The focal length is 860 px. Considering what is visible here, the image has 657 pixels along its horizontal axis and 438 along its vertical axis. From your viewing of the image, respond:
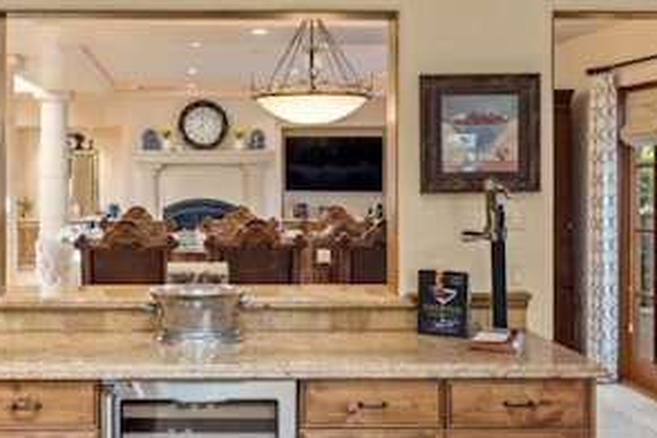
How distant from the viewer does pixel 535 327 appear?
362cm

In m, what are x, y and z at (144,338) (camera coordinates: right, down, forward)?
(-0.71, 0.46, 3.26)

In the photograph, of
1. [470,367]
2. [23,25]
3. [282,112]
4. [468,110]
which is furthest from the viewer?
[282,112]

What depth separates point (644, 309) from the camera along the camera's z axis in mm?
6482

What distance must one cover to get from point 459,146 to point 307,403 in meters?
1.27

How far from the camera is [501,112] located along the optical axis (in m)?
3.55

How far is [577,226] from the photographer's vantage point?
22.4 ft

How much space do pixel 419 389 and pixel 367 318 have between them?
671mm

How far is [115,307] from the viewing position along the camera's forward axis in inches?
134

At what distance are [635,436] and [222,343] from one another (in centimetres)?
319

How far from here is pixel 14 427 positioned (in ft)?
8.91

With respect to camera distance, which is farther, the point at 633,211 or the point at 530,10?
the point at 633,211

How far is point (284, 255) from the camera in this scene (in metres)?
6.24

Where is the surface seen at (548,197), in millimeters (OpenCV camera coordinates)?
(872, -91, 3637)

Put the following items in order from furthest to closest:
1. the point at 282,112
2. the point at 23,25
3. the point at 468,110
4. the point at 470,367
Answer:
the point at 282,112 > the point at 23,25 > the point at 468,110 > the point at 470,367

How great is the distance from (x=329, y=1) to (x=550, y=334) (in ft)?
5.21

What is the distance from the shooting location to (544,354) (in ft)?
10.2

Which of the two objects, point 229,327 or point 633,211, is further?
point 633,211

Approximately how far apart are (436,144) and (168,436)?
61.5 inches

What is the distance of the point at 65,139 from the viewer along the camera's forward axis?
32.6 ft

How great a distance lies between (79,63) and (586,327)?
5.30 meters

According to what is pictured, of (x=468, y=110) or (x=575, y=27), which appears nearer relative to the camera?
(x=468, y=110)

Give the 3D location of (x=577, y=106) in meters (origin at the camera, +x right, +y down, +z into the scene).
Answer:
(1.87, -0.87, 6.88)
